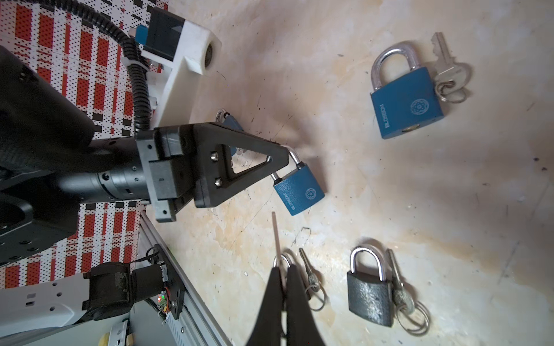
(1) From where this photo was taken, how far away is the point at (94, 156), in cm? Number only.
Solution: 14.9
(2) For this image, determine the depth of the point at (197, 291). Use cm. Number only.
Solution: 35.9
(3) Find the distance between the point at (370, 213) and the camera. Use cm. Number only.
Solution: 15.9
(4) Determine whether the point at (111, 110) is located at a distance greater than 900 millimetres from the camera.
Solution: no
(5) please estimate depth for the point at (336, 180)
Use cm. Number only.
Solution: 18.1
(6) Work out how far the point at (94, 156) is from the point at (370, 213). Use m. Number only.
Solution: 0.221
